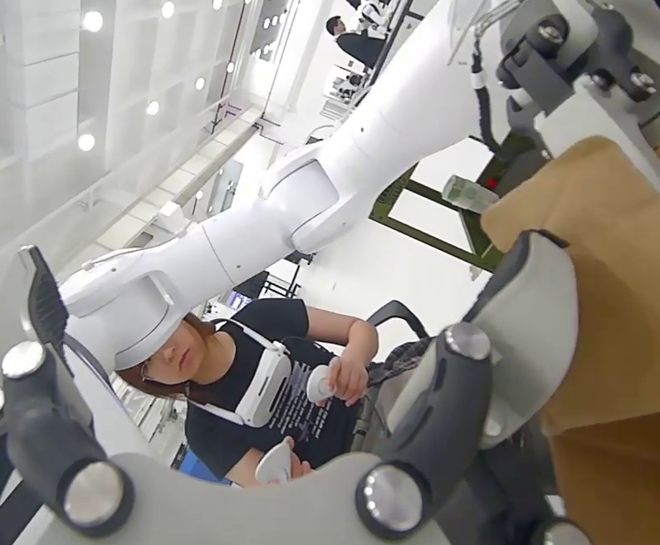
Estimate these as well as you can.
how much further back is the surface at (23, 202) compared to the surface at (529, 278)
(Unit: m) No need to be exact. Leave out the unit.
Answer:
3.75
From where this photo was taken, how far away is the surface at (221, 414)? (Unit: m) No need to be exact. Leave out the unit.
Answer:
0.87
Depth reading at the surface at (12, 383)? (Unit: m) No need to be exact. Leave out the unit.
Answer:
0.07
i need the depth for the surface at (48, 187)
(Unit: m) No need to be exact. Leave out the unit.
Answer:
4.03
